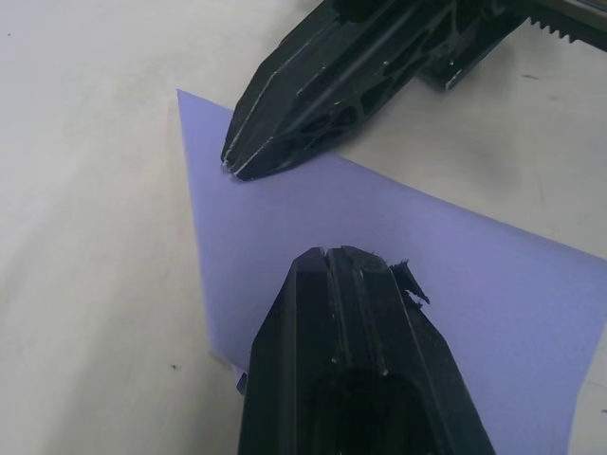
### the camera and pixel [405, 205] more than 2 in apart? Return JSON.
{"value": true}

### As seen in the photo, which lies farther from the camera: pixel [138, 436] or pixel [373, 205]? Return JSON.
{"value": "pixel [373, 205]"}

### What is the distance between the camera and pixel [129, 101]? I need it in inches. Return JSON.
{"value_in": 5.0}

